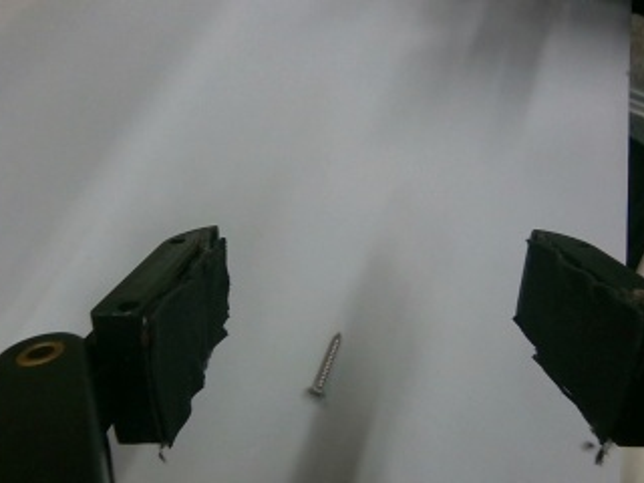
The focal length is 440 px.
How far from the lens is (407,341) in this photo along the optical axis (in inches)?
6.76

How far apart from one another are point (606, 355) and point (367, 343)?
104mm

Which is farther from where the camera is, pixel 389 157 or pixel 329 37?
pixel 329 37

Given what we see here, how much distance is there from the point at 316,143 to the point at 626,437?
16.8 cm

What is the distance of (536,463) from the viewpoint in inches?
6.16

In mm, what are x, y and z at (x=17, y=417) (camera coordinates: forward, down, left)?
(53, 21, 37)

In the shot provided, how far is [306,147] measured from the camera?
0.207 metres

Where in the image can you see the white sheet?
(208, 121)

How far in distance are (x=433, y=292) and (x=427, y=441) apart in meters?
0.057

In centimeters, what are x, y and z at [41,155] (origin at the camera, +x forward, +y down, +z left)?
(19.1, -3.7, 12.2)

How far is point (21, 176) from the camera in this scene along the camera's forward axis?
18.6 cm

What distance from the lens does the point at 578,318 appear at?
0.261 feet

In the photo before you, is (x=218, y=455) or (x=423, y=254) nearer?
(x=218, y=455)

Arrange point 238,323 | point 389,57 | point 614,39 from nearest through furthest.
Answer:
point 238,323 → point 389,57 → point 614,39

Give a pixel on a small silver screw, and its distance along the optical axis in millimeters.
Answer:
(327, 365), 164 millimeters

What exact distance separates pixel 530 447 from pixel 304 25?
231mm

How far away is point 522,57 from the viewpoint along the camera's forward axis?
249mm

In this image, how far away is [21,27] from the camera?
0.729ft

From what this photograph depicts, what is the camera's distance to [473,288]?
18.4 cm
